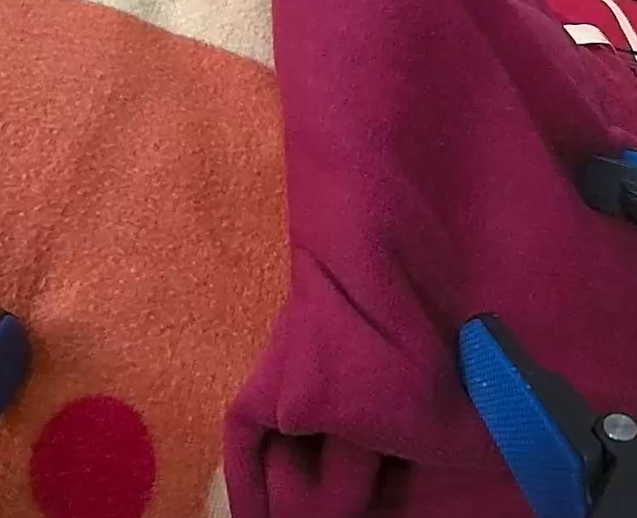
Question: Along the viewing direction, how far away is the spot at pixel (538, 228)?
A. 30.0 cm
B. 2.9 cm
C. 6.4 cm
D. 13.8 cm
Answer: D. 13.8 cm

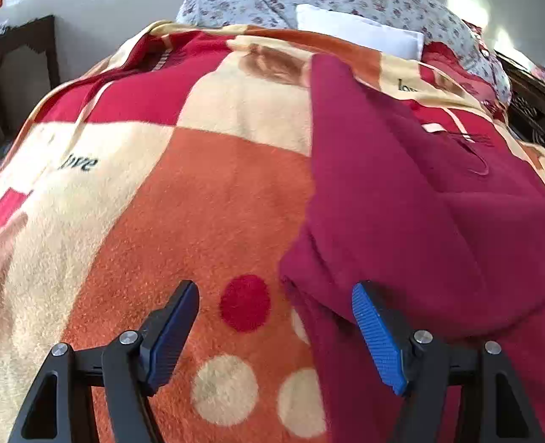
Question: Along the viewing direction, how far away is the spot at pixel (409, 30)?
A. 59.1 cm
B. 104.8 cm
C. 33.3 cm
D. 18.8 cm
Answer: A. 59.1 cm

